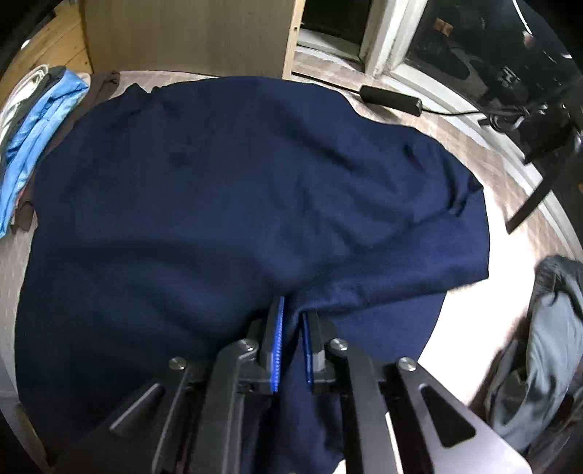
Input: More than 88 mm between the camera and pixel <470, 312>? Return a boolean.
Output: True
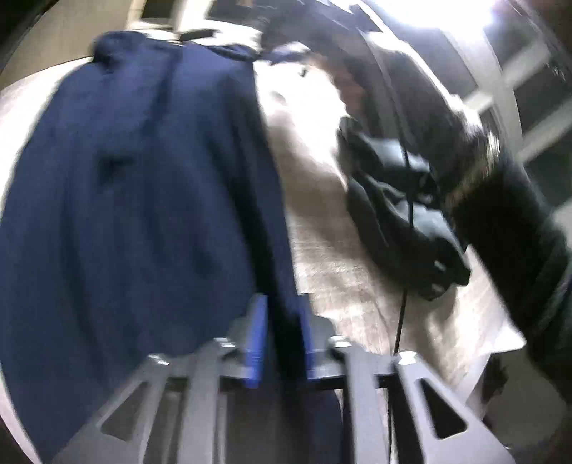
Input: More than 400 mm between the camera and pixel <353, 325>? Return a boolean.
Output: False
